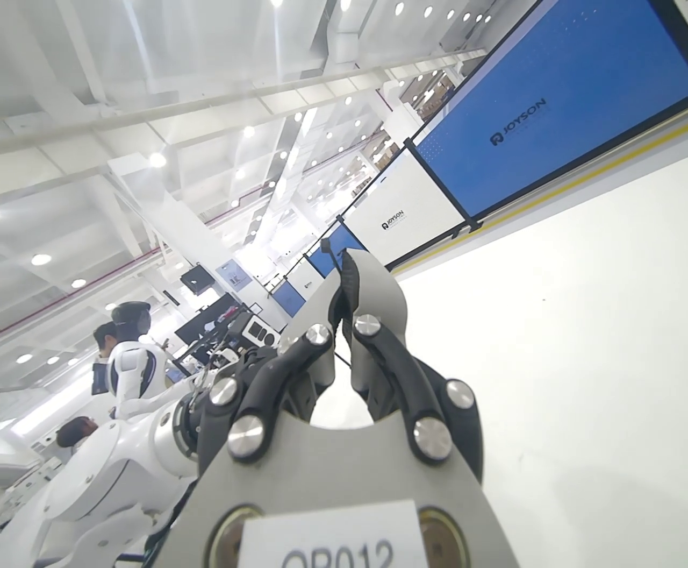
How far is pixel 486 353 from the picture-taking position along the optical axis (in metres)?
0.28

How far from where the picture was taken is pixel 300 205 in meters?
6.80

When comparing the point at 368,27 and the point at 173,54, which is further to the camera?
the point at 368,27

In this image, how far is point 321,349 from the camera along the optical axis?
82 millimetres

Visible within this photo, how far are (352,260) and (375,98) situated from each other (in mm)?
8630

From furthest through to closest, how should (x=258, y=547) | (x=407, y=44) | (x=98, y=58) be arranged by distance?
(x=407, y=44) > (x=98, y=58) > (x=258, y=547)

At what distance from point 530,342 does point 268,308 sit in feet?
17.89

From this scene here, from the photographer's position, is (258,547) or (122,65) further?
(122,65)

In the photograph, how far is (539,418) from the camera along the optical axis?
0.624 feet

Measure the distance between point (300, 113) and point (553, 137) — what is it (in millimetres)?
5747

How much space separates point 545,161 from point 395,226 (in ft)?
4.73

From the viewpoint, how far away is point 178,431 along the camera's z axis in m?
0.23

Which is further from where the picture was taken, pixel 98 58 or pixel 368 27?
pixel 368 27

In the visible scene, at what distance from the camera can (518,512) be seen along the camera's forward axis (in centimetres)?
15.5

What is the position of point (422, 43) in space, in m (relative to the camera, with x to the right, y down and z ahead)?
(2.173, -6.737, 7.089)

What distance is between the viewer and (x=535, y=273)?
327 mm

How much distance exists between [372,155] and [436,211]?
18.260ft

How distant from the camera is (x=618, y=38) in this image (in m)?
1.28

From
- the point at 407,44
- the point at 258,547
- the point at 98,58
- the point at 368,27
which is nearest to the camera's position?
the point at 258,547

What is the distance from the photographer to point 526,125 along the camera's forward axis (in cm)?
173.9

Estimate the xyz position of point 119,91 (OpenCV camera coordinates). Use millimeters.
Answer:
(-3594, -2832, 3717)

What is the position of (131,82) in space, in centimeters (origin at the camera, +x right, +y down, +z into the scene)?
(-342.0, -299.3, 373.2)

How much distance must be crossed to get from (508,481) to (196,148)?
613.5cm
